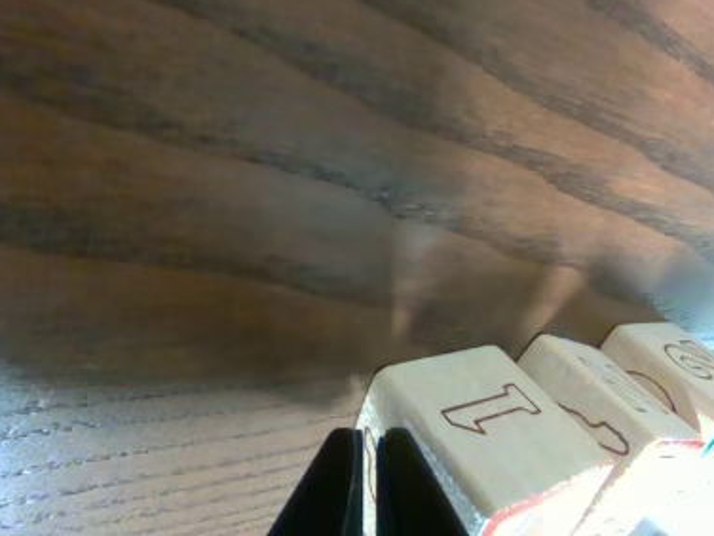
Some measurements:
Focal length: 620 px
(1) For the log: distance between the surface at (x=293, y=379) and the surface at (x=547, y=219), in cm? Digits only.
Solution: 5.1
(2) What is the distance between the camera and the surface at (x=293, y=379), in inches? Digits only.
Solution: 3.7
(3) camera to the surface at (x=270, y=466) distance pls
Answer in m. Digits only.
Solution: 0.105
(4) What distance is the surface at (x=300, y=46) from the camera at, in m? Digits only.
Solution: 0.065
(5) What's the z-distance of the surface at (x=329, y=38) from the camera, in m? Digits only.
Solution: 0.066
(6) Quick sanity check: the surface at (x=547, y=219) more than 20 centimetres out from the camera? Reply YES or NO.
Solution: NO
